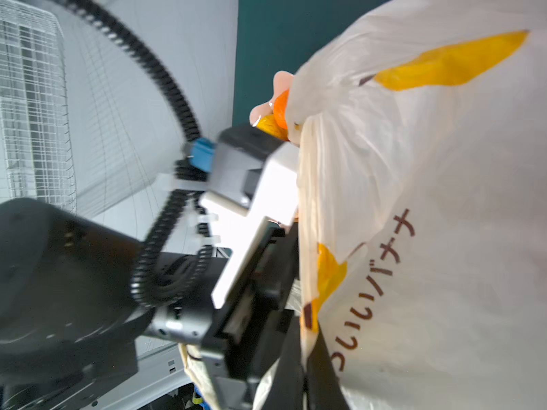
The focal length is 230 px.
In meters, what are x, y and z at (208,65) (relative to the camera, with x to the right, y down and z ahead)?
(-0.167, -0.342, 0.620)

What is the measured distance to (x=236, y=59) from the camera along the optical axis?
2.058ft

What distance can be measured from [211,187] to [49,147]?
0.618 metres

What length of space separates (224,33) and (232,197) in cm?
65.8

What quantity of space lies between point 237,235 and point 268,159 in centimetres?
4.0

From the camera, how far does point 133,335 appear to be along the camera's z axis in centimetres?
15.4

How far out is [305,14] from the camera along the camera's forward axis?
1.342ft

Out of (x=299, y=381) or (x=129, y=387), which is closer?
(x=299, y=381)

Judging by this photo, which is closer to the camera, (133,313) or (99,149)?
(133,313)

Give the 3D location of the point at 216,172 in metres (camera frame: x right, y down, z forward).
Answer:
(-0.026, -0.014, 0.110)

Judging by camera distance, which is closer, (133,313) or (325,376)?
(325,376)

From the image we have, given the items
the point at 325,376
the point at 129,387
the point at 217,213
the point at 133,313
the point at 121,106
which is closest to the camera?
the point at 325,376

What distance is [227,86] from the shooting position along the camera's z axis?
65.9 cm

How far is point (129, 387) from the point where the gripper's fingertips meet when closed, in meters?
0.377

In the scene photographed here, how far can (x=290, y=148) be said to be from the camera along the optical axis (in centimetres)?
10.6

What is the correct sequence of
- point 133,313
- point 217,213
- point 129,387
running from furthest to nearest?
point 129,387 > point 133,313 > point 217,213

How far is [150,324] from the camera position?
6.23 inches

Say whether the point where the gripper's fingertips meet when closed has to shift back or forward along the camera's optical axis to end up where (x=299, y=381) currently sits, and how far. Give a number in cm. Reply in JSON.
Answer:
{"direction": "back", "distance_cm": 3.0}

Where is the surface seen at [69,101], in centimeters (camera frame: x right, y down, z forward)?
(-42.5, -20.3, 52.5)

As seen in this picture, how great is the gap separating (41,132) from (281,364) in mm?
677

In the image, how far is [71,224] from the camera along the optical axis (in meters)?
0.115

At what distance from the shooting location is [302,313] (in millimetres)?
81

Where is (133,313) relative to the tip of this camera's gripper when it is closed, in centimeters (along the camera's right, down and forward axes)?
(-9.4, 0.8, 4.7)

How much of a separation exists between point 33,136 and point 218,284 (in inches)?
24.36

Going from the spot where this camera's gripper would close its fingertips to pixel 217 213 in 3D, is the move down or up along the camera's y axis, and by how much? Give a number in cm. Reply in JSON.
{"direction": "up", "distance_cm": 4.7}

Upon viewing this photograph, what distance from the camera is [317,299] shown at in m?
0.084

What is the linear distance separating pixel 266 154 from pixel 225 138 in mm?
20
